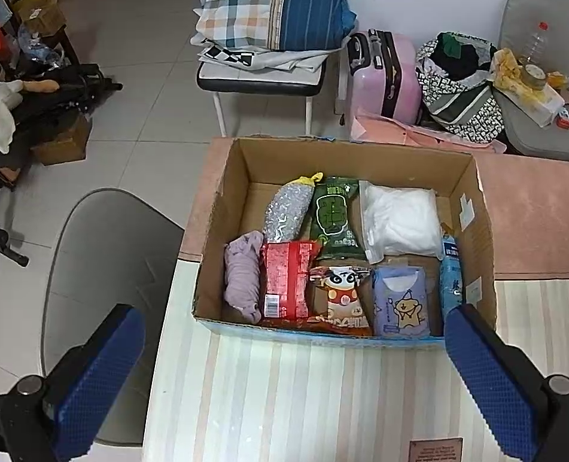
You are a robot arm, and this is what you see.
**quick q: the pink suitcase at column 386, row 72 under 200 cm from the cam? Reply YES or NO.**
YES

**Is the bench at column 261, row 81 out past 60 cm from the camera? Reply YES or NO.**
YES

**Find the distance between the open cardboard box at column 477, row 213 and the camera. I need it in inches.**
16.8 in

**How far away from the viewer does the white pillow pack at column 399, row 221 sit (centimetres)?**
46.3 cm

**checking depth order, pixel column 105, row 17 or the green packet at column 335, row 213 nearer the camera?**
the green packet at column 335, row 213

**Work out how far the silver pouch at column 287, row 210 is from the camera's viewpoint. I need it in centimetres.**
49.0 cm

